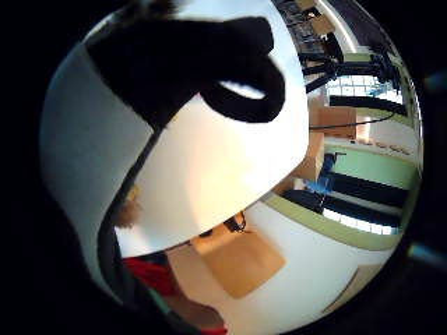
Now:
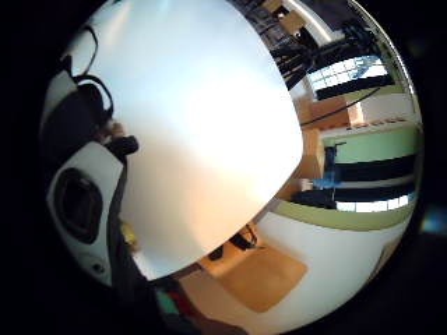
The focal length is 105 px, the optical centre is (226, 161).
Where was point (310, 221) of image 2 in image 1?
[296, 219]
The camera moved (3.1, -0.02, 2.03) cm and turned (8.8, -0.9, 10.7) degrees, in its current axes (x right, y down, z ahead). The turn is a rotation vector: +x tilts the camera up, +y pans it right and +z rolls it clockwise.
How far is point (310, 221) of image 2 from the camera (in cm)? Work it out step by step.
Same point in image 1: (296, 219)
Lens distortion: too large to triangulate
Depth ≈ 57.8 cm
